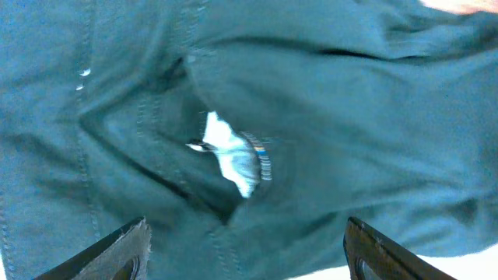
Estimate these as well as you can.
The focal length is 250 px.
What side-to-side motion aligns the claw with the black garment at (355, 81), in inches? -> 3.4 inches right
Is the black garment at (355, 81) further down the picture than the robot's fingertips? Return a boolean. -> False
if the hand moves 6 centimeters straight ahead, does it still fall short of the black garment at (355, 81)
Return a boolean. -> True
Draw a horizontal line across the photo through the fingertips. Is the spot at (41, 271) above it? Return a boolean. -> False
